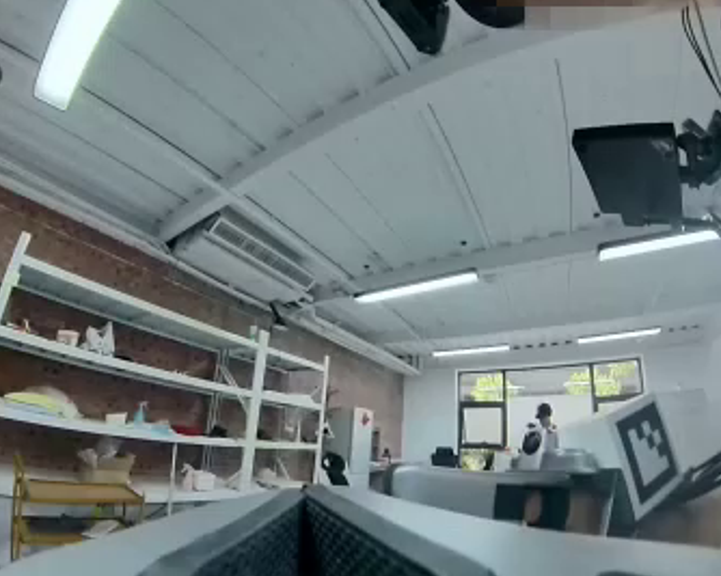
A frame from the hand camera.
Checking: how far is the surface at (199,400) from my camera right now (feet)? No need to be exact.
9
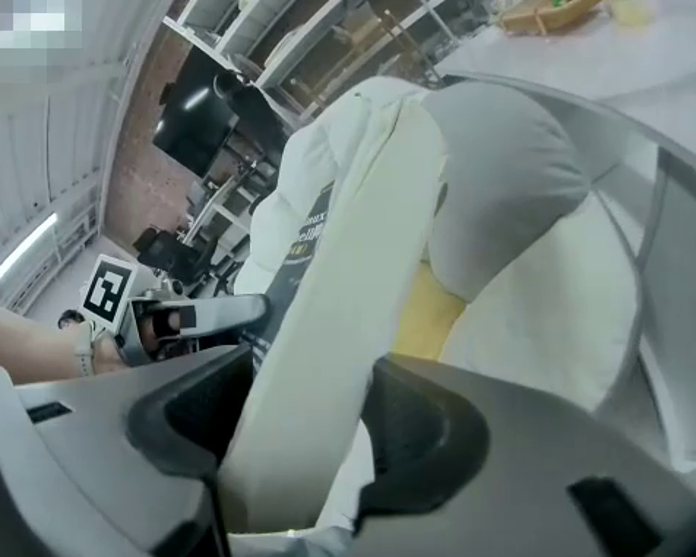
Checking: how far is the surface at (205,85) from my camera right now (feet)? No need to be exact.
4
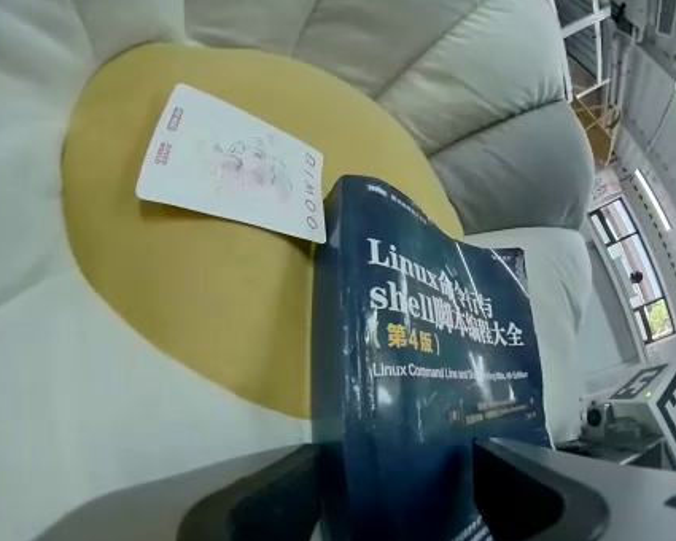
Checking: how far is the surface at (477,140) from my camera right now (feet)? No need to be exact.
1
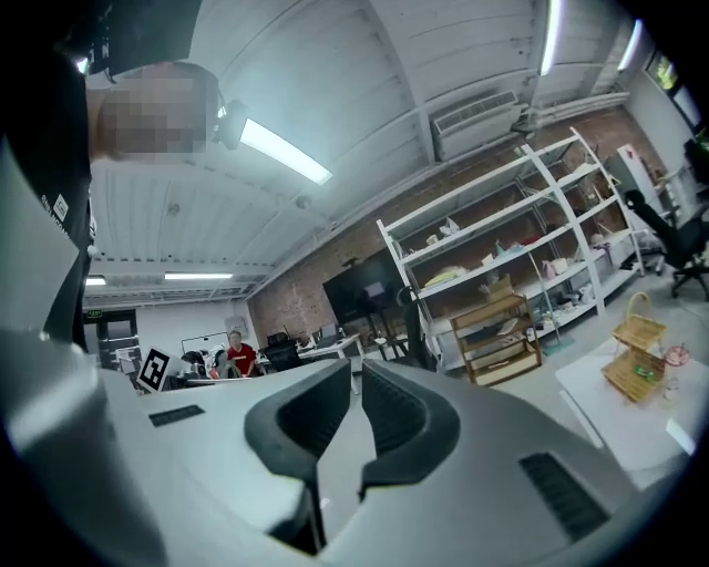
Checking: how far is the surface at (423,178) from my camera right now (feet)? No need to be exact.
7
